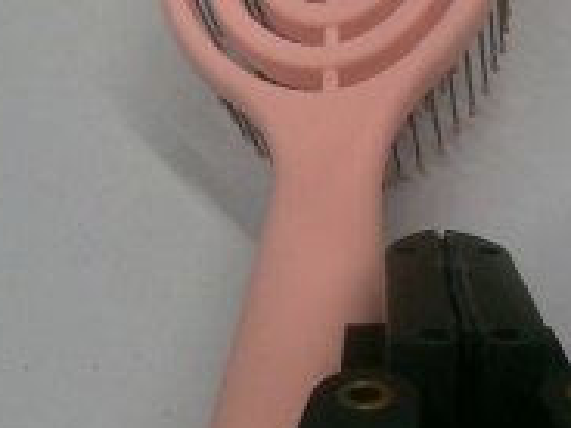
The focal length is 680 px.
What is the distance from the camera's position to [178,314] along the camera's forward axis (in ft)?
0.442

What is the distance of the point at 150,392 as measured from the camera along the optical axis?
12.6 centimetres

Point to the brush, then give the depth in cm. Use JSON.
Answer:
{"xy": [330, 88], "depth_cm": 12.8}

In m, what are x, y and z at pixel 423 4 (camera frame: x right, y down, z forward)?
(0.026, -0.039, 0.127)

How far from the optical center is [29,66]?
18.2 centimetres

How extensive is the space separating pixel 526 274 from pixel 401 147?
0.041 meters

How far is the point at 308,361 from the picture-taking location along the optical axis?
0.087 metres

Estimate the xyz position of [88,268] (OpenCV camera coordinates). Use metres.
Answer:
(-0.039, 0.011, 0.144)

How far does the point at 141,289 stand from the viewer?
139 mm

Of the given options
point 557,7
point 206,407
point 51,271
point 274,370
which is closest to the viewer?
point 274,370

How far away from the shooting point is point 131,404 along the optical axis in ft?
0.411

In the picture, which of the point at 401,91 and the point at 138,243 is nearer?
the point at 401,91

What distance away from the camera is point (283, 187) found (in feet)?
0.395

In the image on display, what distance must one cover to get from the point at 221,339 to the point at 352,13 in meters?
0.067

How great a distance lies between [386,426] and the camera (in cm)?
6.3

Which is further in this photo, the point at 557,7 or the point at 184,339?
the point at 557,7

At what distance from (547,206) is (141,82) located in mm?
101

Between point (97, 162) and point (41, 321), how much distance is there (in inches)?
1.55
